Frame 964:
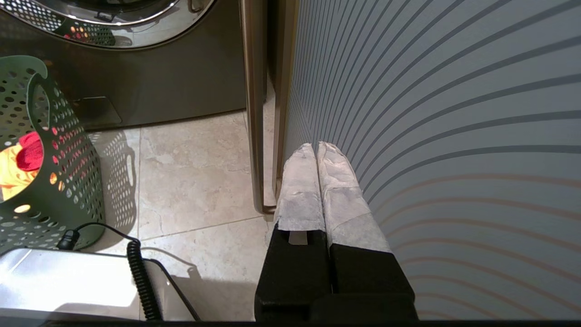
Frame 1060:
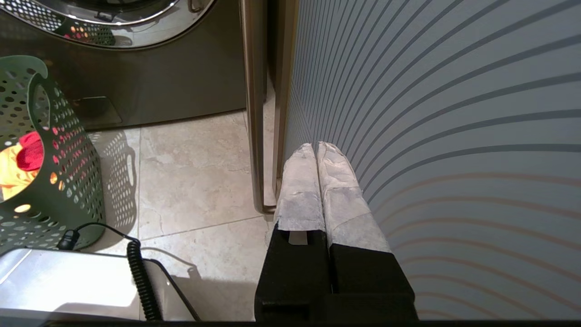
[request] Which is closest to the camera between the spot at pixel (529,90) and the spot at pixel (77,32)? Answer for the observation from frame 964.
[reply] the spot at pixel (529,90)
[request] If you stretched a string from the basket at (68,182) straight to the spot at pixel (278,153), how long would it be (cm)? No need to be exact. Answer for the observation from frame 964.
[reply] 43 centimeters
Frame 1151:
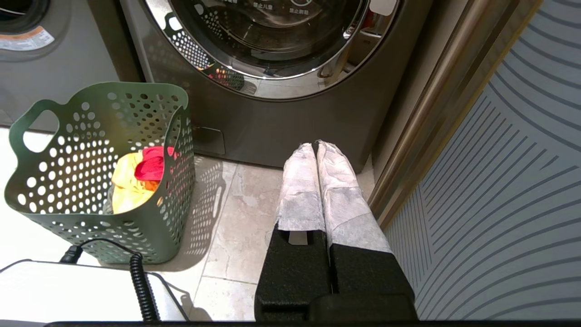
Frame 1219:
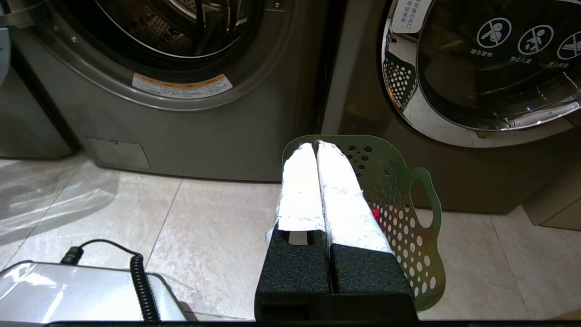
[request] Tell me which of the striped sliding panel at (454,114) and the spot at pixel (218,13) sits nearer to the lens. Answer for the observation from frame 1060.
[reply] the striped sliding panel at (454,114)
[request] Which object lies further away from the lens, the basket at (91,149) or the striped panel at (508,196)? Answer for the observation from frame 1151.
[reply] the basket
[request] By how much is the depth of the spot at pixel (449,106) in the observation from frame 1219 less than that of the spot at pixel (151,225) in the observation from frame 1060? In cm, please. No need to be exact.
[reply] 13 centimeters
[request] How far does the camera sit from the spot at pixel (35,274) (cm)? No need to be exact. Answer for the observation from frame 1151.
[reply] 47 centimeters
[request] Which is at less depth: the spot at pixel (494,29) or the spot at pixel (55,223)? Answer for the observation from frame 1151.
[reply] the spot at pixel (494,29)
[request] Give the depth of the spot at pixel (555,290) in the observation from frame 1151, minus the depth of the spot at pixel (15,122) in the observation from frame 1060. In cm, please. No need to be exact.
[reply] -53 centimeters
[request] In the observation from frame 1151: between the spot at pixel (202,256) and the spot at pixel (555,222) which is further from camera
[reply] the spot at pixel (202,256)
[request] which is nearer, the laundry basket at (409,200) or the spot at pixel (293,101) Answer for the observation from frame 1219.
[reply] the laundry basket at (409,200)
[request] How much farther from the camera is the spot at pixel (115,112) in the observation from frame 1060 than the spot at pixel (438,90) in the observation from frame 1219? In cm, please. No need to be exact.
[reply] 24 centimeters
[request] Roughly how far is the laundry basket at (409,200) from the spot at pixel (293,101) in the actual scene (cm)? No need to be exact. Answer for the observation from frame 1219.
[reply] 34 centimeters
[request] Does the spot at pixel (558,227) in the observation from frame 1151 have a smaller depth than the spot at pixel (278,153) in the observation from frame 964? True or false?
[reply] true
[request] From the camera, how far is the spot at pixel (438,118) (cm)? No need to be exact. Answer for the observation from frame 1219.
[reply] 64 centimeters
